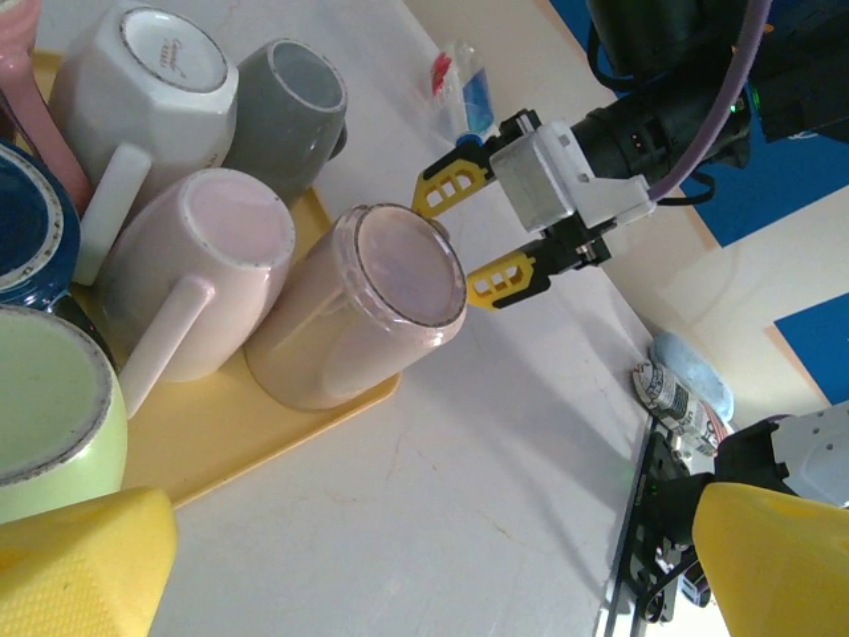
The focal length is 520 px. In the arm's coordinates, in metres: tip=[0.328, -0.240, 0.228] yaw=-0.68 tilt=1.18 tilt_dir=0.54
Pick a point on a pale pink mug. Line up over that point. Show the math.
Pale pink mug: pixel (212, 259)
Spot straight below the gripper: (136, 610)
Offset right in the image ≈ -0.029 m (measured in the arm's xy plane; from this camera angle, the point appears right of the landing spot)
Offset up in the image ≈ 0.115 m
Image right, in the arm's axes = (cos(yaw), sin(yaw)) = (cos(-0.68), sin(-0.68)) = (0.778, -0.629)
Image up, in the arm's axes = (-sin(yaw), cos(yaw)) = (0.629, 0.778)
Move = offset right × image right + offset up × image up = -0.029 × (0.778, -0.629) + 0.115 × (0.629, 0.778) = (0.050, 0.108) m
New position = tip + move = (0.328, -0.240) + (0.050, 0.108) = (0.378, -0.132) m
Length of the move = √(0.050² + 0.108²) = 0.119 m
Already lined up (within 0.02 m)? 0.119 ≥ 0.02, so no
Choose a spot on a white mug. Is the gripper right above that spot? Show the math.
White mug: pixel (146, 67)
Spot straight below the gripper: (136, 610)
Offset right in the image ≈ -0.079 m
Offset up in the image ≈ 0.188 m
Image right, in the arm's axes = (cos(yaw), sin(yaw)) = (cos(-0.68), sin(-0.68)) = (0.778, -0.629)
Image up, in the arm's axes = (-sin(yaw), cos(yaw)) = (0.629, 0.778)
Move = offset right × image right + offset up × image up = -0.079 × (0.778, -0.629) + 0.188 × (0.629, 0.778) = (0.057, 0.196) m
New position = tip + move = (0.328, -0.240) + (0.057, 0.196) = (0.385, -0.044) m
Length of the move = √(0.057² + 0.196²) = 0.204 m
Lined up (within 0.02 m)? 0.204 ≥ 0.02, so no
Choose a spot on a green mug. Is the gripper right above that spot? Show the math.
Green mug: pixel (53, 425)
Spot straight below the gripper: (136, 610)
Offset right in the image ≈ -0.058 m
Offset up in the image ≈ 0.034 m
Image right, in the arm's axes = (cos(yaw), sin(yaw)) = (cos(-0.68), sin(-0.68)) = (0.778, -0.629)
Image up, in the arm's axes = (-sin(yaw), cos(yaw)) = (0.629, 0.778)
Move = offset right × image right + offset up × image up = -0.058 × (0.778, -0.629) + 0.034 × (0.629, 0.778) = (-0.024, 0.063) m
New position = tip + move = (0.328, -0.240) + (-0.024, 0.063) = (0.304, -0.177) m
Length of the move = √((-0.024)² + 0.063²) = 0.067 m
Lined up (within 0.02 m)? 0.067 ≥ 0.02, so no
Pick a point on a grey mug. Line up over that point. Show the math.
Grey mug: pixel (285, 106)
Spot straight below the gripper: (136, 610)
Offset right in the image ≈ -0.016 m (measured in the arm's xy plane; from this camera angle, the point appears right of the landing spot)
Offset up in the image ≈ 0.234 m
Image right, in the arm's axes = (cos(yaw), sin(yaw)) = (cos(-0.68), sin(-0.68)) = (0.778, -0.629)
Image up, in the arm's axes = (-sin(yaw), cos(yaw)) = (0.629, 0.778)
Move = offset right × image right + offset up × image up = -0.016 × (0.778, -0.629) + 0.234 × (0.629, 0.778) = (0.135, 0.192) m
New position = tip + move = (0.328, -0.240) + (0.135, 0.192) = (0.463, -0.048) m
Length of the move = √(0.135² + 0.192²) = 0.235 m
Already lined up (within 0.02 m)? 0.235 ≥ 0.02, so no
